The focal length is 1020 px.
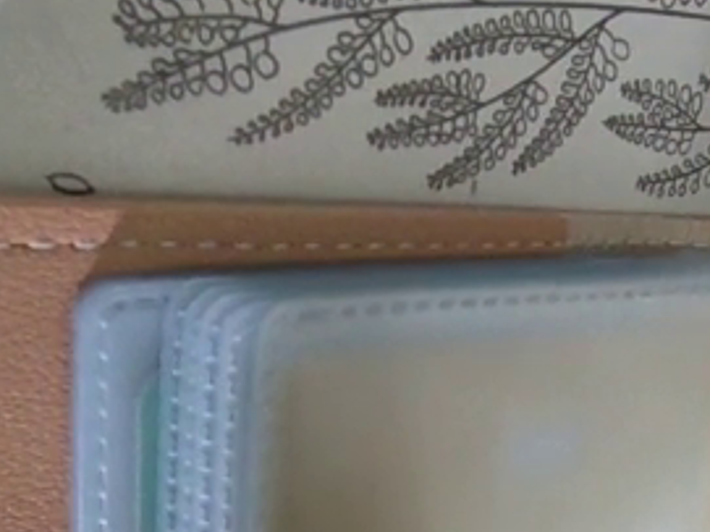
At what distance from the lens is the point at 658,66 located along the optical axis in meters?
0.104

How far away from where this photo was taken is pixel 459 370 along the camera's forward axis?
79 mm

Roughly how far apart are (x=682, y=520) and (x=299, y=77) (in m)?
0.056

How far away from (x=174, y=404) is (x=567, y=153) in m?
0.048

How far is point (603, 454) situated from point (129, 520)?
4.2 centimetres

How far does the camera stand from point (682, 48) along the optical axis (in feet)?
0.344

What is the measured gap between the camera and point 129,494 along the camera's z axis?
0.075 metres

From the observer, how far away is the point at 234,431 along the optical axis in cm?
7.1

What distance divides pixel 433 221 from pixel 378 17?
1.7cm

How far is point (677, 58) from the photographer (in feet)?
0.344

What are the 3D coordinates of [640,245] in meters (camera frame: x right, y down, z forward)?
(0.030, -0.002, 0.106)

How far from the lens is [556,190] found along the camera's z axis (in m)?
0.101

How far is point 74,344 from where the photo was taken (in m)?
0.074

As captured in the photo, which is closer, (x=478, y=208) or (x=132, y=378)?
(x=132, y=378)

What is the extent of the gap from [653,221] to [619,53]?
1.8cm

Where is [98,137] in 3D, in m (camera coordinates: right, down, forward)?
(-0.019, -0.009, 0.079)

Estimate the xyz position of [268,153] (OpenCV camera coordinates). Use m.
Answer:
(-0.007, -0.009, 0.085)

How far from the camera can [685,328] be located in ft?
0.302

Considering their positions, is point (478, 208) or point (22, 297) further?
point (478, 208)
